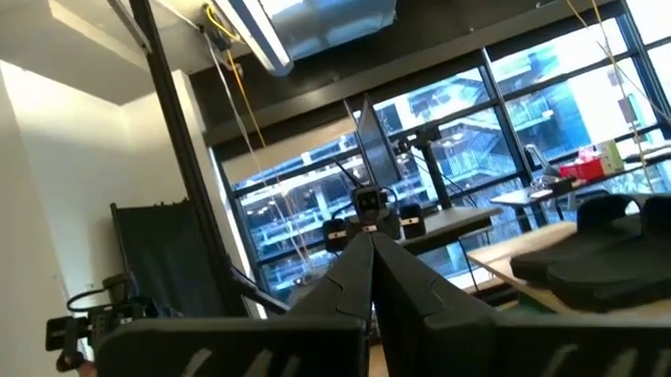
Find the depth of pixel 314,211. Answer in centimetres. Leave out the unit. 412.5
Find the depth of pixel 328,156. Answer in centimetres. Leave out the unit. 414.7
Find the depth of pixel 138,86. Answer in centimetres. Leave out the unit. 382.9
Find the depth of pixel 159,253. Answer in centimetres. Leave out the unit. 331.3
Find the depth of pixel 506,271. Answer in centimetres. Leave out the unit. 49.3
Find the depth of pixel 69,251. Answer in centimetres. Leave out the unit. 277.9
